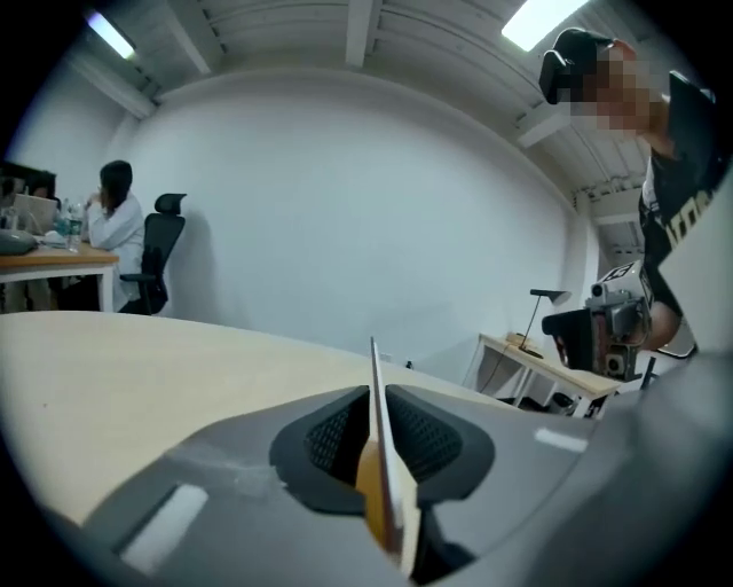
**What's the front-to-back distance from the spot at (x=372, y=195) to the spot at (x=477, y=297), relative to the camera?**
About 21.3 cm further away.

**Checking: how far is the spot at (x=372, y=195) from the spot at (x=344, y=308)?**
I'd say 78.9 cm.

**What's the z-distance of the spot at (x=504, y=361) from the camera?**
Close to 140.3 cm.

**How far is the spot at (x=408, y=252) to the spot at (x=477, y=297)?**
About 67.7 cm apart.

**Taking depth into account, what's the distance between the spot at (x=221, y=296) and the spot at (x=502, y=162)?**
260.4 cm

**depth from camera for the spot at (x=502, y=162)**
Roughly 112.7 cm from the viewpoint.

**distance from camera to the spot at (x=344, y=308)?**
114.8 cm or so.

